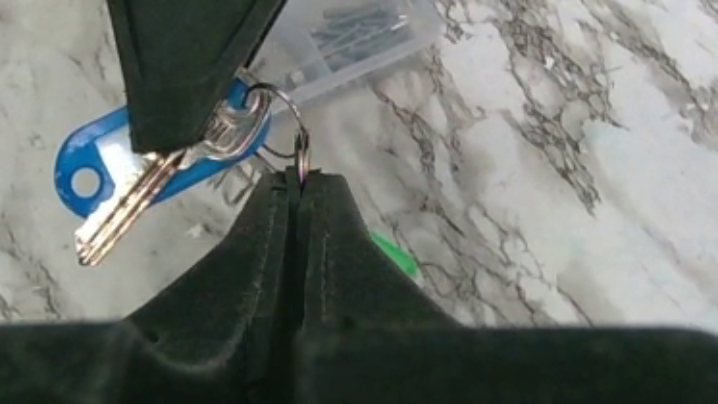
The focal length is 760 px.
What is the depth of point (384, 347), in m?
0.032
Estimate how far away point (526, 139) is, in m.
0.422
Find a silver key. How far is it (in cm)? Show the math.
Location: (230, 135)
Edges: (75, 244), (269, 97)
Size in pixels = sqrt((269 - 75)**2 + (244 - 97)**2) = 243 px
Actual size ~ 5.0 cm
Distance from the camera = focal length * actual size / size in pixels = 760 * 5.0 / 243 = 15.6 cm
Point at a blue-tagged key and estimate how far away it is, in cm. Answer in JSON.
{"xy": [101, 166], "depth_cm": 15.9}
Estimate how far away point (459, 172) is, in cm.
41.0
